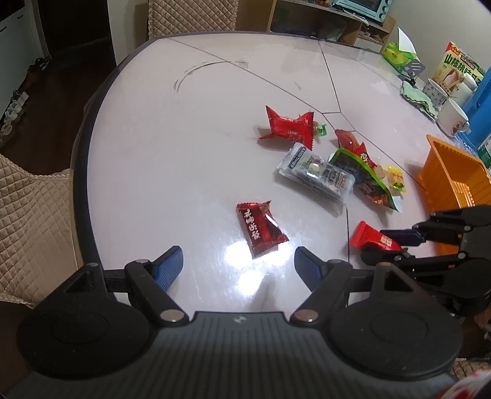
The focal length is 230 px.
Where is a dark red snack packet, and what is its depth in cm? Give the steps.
Pixel: (264, 233)
Opposite edges: (249, 202), (271, 248)
Size in pixels = √((271 − 249)² + (248 − 202)²) = 51 px
Real size ≈ 4.9 cm
Depth = focal length × real size ÷ size in pixels = 230 × 4.9 ÷ 51 = 22.1 cm
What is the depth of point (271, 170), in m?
0.26
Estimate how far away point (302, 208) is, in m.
0.24
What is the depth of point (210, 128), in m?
0.28
